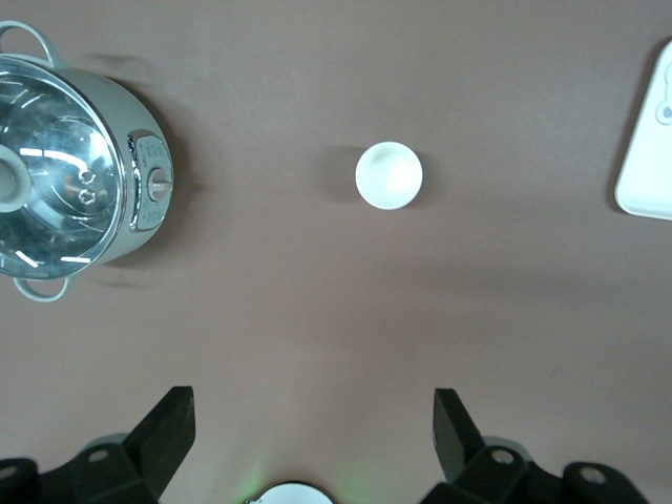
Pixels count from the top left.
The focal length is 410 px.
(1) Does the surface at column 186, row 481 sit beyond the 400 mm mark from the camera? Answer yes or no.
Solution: yes
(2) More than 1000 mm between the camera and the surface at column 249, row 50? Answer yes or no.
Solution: no
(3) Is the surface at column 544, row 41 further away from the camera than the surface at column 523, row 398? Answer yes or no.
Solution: no
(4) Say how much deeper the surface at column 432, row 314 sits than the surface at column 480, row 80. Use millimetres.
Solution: Roughly 87 mm.
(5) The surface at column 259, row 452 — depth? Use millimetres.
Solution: Around 685 mm.
